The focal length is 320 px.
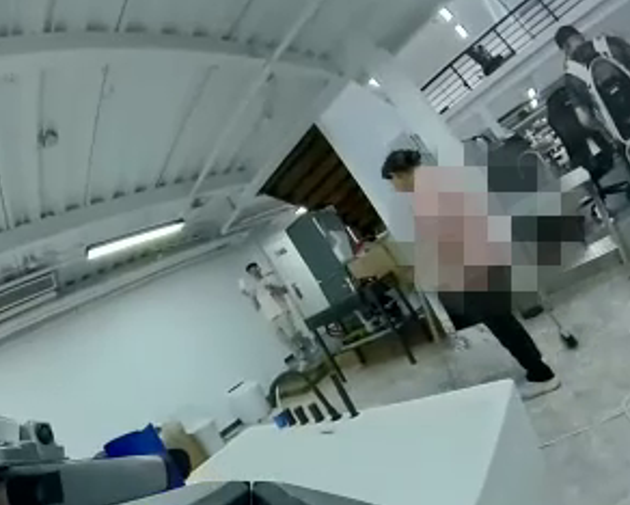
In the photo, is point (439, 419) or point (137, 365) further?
point (137, 365)

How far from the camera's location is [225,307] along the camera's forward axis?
4.786 m

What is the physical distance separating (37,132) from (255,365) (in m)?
4.023

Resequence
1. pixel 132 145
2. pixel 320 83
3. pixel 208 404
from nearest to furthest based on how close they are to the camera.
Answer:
1. pixel 132 145
2. pixel 320 83
3. pixel 208 404

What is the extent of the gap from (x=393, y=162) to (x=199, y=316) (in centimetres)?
363.1

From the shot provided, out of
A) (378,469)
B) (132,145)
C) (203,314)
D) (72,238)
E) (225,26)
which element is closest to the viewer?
(378,469)

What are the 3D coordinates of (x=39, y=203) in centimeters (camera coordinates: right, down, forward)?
(-223.8, -52.6, 217.8)

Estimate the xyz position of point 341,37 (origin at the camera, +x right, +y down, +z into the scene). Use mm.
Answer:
(307, -2025, 2978)

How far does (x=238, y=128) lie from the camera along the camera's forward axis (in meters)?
3.332

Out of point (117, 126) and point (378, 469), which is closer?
point (378, 469)

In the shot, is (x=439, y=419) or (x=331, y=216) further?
(x=331, y=216)

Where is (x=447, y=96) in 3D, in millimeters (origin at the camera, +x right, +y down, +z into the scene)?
(3114, -3677, 7525)

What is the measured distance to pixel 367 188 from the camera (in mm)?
3604

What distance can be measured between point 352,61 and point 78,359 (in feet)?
14.521

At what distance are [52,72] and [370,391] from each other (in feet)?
11.210

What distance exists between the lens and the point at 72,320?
329.3 centimetres

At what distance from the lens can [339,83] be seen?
324.6 cm

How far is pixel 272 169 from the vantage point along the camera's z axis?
412.9 centimetres

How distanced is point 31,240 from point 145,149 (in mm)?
1280

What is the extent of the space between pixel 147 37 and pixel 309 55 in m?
1.633

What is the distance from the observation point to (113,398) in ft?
10.424

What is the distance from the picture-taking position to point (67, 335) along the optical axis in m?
3.177

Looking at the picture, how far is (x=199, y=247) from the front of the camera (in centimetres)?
469.6
